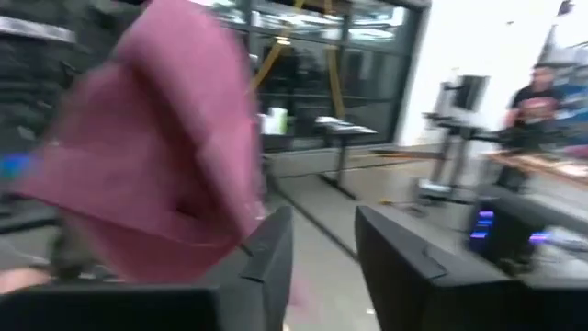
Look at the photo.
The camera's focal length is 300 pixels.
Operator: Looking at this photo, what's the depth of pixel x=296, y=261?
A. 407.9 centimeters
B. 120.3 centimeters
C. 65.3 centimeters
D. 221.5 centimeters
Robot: D
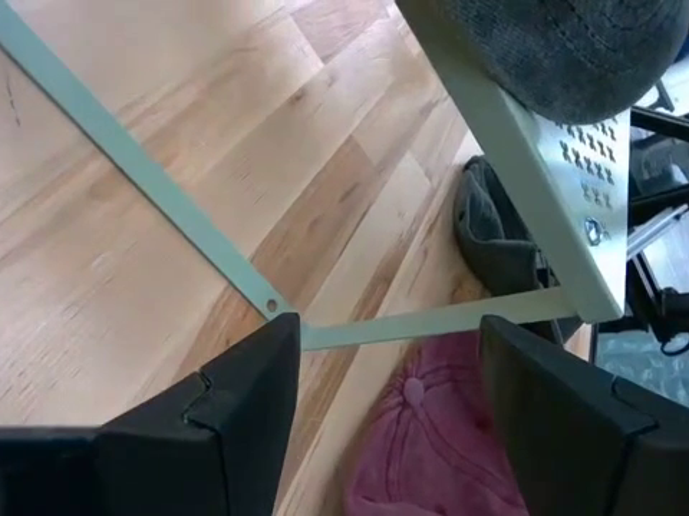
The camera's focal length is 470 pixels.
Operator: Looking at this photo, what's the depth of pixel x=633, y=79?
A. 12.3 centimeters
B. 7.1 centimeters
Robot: A
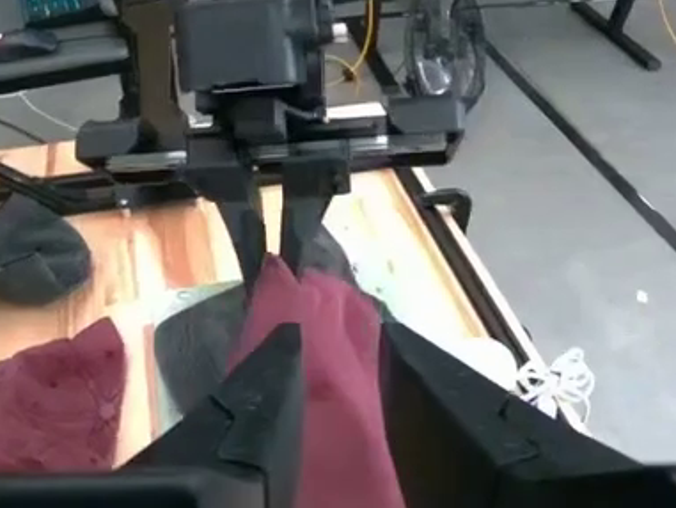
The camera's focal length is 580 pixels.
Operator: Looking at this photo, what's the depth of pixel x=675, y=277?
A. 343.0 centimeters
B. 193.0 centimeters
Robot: B
